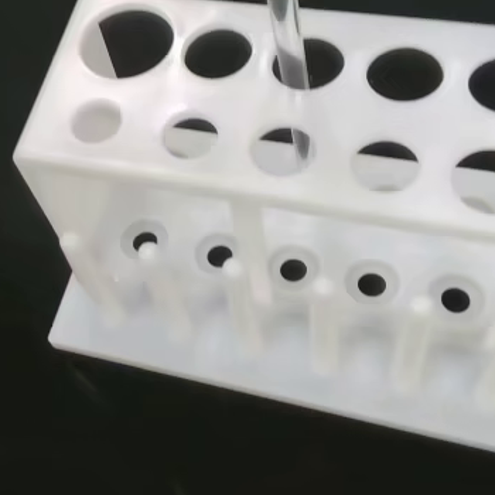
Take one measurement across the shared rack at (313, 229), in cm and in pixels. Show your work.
True span ≈ 13.1 cm
Opposite edges: (284, 401), (371, 16)
Span in the image = √((371 - 284)² + (401 - 16)²) = 395 px
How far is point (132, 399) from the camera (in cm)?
31.2
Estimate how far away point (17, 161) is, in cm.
26.8
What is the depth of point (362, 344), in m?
0.300
